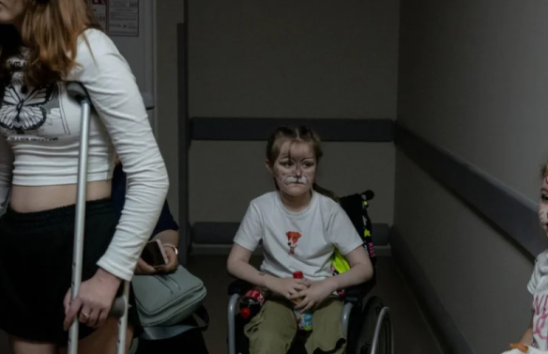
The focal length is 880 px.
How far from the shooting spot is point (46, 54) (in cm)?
164

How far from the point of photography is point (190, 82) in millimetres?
5822

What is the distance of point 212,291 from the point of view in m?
4.92

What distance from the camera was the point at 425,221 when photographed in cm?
460

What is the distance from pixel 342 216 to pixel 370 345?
1.39ft

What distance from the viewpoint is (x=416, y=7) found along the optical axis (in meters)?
5.04

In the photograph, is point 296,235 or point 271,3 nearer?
point 296,235

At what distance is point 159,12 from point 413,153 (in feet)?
5.38

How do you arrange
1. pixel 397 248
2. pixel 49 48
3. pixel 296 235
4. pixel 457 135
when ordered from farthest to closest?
pixel 397 248 > pixel 457 135 > pixel 296 235 > pixel 49 48

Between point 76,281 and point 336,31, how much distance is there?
14.3 feet

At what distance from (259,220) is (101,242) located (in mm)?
1157

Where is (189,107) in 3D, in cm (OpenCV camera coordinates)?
(-56, -45, 582)

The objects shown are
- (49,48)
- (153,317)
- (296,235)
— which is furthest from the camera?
(296,235)

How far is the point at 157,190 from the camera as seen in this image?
1.68 m

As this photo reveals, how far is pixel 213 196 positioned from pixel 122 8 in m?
1.47

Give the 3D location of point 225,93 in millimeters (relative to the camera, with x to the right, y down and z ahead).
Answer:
(-317, -547, 5824)

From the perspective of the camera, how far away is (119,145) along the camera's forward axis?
1680 millimetres

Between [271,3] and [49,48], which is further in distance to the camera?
[271,3]

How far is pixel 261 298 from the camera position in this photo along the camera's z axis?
2.74 metres

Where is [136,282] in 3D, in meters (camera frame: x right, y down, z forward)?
(-0.37, 0.28, 2.39)

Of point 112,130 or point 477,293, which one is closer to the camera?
point 112,130

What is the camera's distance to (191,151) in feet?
19.2

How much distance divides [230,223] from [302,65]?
1.15 meters
